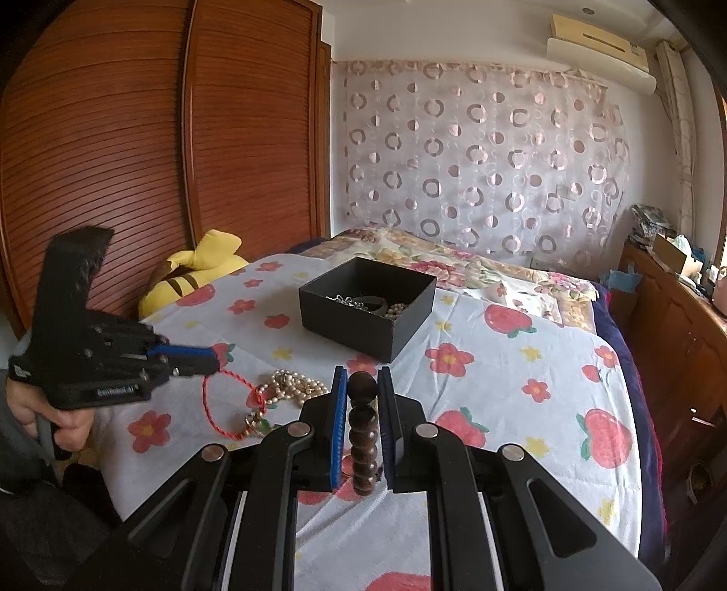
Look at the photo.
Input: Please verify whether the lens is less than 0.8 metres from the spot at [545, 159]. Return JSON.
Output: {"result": false}
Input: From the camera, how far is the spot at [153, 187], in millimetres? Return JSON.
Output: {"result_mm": 653}
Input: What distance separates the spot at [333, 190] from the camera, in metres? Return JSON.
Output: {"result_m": 2.327}
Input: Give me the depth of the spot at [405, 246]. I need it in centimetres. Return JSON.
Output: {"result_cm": 138.5}
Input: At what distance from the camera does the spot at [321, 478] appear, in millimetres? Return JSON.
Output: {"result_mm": 65}
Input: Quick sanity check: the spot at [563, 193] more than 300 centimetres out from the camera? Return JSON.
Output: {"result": false}
